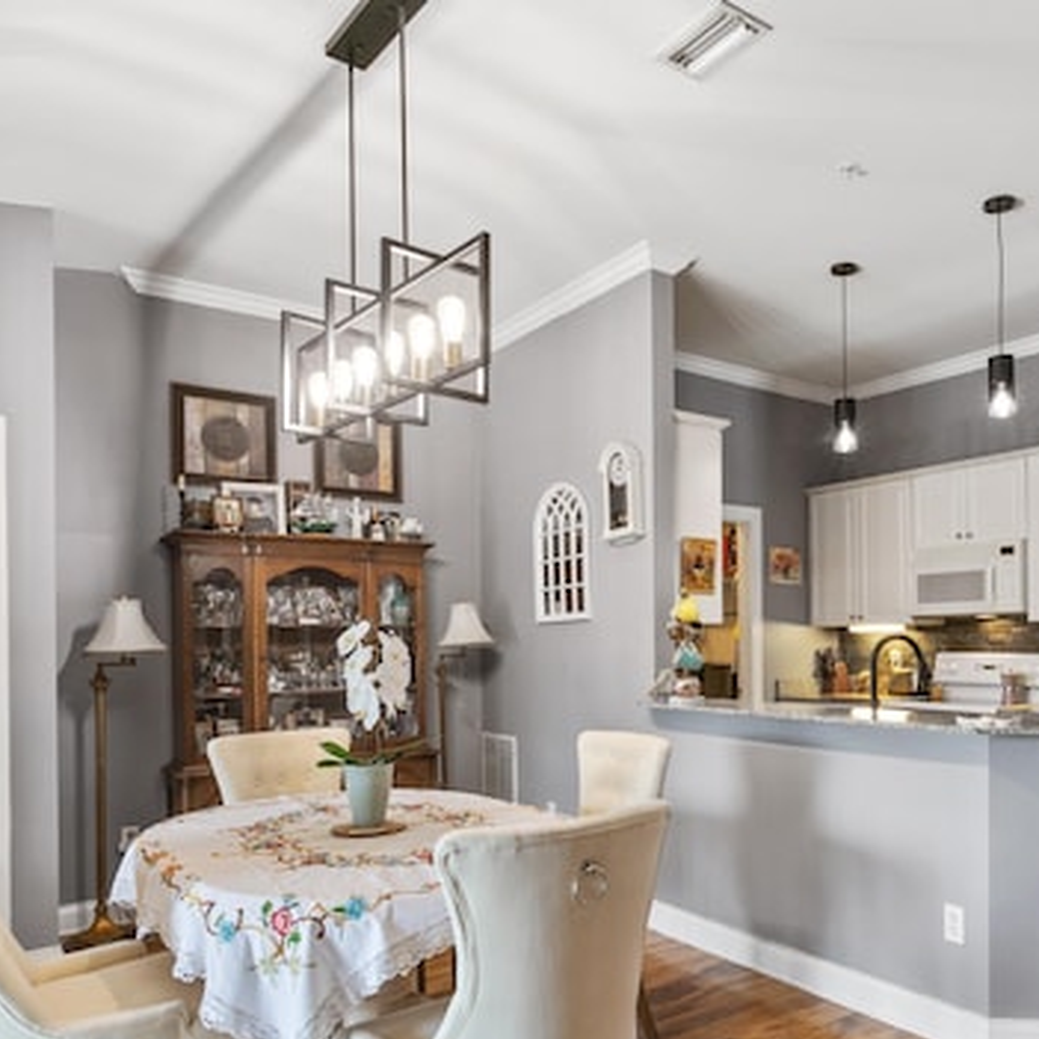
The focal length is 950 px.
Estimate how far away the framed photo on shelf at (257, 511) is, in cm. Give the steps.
Endpoints: (219, 496), (285, 496)
Actual size ≈ 32.5 cm
Size in the image = 285 - 219 = 66 px
Distance = focal length * actual size / size in the image = 950 * 32.5 / 66 = 467.8 cm
